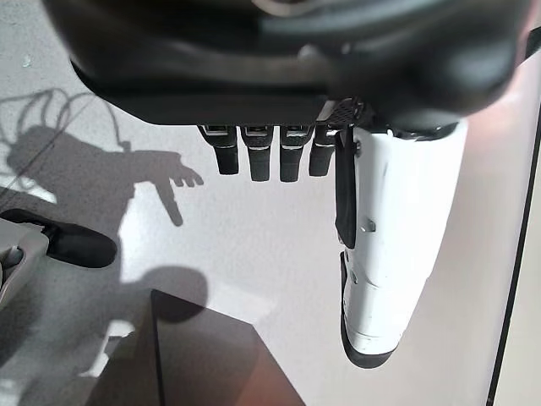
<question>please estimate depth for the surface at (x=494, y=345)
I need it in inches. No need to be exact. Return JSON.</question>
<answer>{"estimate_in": 58}</answer>
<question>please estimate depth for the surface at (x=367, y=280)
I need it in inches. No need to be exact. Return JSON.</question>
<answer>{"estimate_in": 4}</answer>
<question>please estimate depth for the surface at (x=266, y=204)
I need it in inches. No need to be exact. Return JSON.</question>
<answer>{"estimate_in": 29}</answer>
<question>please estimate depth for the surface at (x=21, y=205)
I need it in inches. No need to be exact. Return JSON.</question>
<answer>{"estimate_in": 20}</answer>
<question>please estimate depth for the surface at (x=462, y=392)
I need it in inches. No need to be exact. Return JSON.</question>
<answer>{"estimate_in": 51}</answer>
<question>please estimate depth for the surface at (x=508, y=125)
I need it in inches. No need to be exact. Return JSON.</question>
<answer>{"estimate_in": 63}</answer>
